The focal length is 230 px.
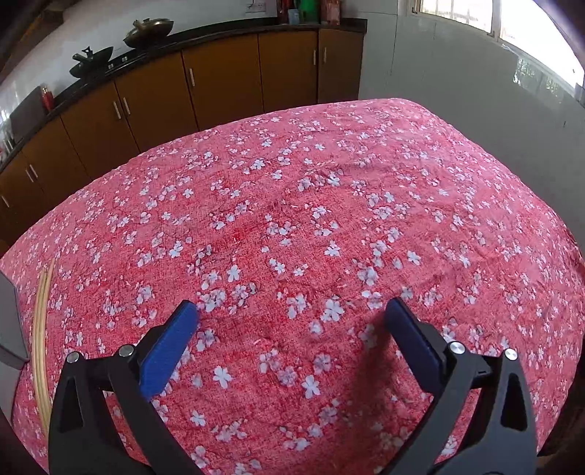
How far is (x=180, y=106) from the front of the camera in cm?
98.0

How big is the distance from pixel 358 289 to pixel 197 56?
1.29 m

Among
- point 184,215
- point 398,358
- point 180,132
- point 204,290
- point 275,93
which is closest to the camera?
point 398,358

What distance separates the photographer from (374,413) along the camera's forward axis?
0.08m

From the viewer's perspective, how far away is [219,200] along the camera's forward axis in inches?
6.48

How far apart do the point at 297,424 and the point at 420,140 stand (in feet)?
1.01

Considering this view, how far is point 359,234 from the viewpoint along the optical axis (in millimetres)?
144

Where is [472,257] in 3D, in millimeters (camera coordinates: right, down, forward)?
(134, 15, 128)

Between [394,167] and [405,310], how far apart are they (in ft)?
0.50

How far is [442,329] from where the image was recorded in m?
0.10

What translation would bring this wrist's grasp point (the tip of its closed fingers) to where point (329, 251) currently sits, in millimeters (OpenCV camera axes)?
(22, -28, 7)

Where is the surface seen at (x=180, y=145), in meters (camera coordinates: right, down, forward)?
(-0.131, -0.108, 0.228)

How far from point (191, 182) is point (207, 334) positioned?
134 mm

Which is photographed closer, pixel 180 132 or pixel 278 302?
pixel 278 302

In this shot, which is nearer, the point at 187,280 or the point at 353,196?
the point at 187,280

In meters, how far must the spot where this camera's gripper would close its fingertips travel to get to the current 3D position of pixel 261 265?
0.03

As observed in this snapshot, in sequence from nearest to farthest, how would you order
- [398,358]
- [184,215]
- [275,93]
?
[398,358], [184,215], [275,93]

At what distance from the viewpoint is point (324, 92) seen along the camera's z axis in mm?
1310

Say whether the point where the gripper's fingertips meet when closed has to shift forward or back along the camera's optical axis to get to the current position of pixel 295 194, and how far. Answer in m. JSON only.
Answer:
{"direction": "forward", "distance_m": 0.039}

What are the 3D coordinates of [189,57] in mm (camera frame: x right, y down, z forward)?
(-525, -919, 789)

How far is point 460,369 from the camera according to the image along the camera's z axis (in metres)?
0.05

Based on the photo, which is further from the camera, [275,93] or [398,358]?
[275,93]

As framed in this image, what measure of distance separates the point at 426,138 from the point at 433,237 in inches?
7.20

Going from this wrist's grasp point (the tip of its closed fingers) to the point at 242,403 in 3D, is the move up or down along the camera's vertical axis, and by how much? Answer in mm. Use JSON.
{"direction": "down", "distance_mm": 41}

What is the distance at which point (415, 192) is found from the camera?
17.2 centimetres

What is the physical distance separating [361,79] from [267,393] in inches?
71.63

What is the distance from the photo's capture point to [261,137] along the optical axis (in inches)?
9.02
